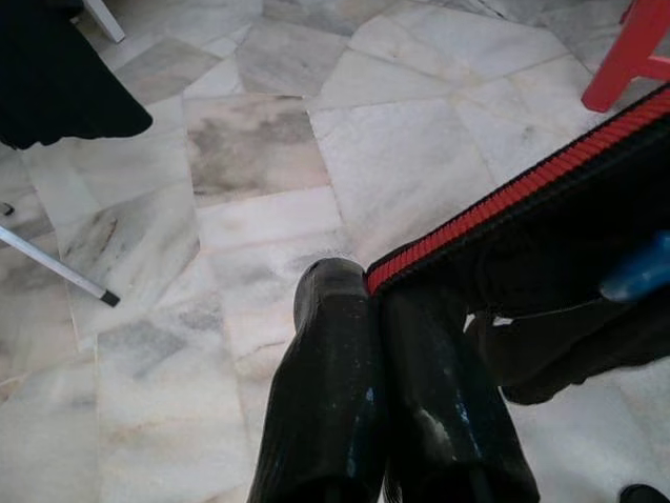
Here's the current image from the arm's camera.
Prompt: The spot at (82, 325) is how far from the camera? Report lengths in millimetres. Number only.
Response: 863

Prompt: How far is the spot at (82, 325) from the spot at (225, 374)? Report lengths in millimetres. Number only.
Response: 335

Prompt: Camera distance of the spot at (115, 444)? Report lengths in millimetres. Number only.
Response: 752

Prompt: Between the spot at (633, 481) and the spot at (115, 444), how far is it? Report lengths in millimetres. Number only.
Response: 829

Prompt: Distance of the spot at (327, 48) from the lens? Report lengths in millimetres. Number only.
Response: 1125

